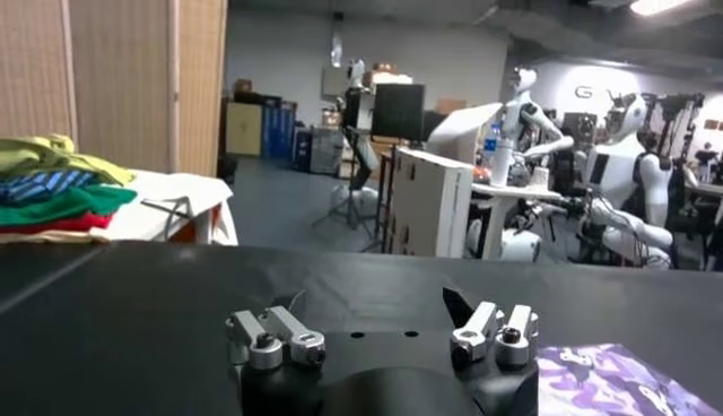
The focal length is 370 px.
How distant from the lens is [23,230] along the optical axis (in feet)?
1.817

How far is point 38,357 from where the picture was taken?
324 millimetres

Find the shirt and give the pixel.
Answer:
[604,378]

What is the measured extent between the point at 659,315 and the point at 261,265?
55.8cm

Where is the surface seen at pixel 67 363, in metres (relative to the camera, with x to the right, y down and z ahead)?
(-0.258, 0.134, 0.320)

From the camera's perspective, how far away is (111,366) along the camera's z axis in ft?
1.051

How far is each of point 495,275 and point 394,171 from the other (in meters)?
1.547

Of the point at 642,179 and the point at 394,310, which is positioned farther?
the point at 642,179

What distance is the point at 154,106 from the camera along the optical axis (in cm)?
194.1

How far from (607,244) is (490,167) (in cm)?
96.9

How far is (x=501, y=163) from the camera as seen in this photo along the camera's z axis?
1535 millimetres

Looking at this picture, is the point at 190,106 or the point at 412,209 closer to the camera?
the point at 412,209

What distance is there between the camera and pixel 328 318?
0.425 metres

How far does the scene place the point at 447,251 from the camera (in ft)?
4.812

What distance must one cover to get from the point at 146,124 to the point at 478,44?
5.738 m

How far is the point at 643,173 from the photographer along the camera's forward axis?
1.786m

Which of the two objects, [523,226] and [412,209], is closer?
[412,209]

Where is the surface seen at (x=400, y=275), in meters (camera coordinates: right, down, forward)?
(0.056, 0.098, 0.555)
